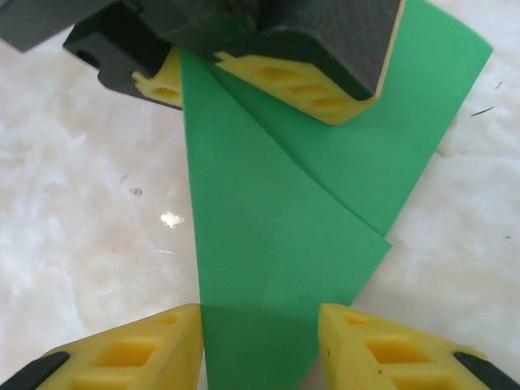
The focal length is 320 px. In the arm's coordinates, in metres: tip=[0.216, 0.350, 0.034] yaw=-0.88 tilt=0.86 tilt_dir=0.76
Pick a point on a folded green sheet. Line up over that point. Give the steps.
Folded green sheet: pixel (269, 244)
Where the gripper would land: (265, 321)
Offset right in the image ≈ 0.003 m
Offset up in the image ≈ 0.024 m
Image right, in the arm's axes = (cos(yaw), sin(yaw)) = (cos(-0.88), sin(-0.88)) = (0.637, -0.771)
Image up, in the arm's axes = (-sin(yaw), cos(yaw)) = (0.771, 0.637)
Move = offset right · image right + offset up · image up = 0.003 · (0.637, -0.771) + 0.024 · (0.771, 0.637) = (0.020, 0.013) m
Goal = tip + move = (0.216, 0.350) + (0.020, 0.013) = (0.236, 0.363) m
Distance to move = √(0.020² + 0.013²) = 0.024 m
Lined up to begin with (within 0.02 m)? 0.024 ≥ 0.02, so no
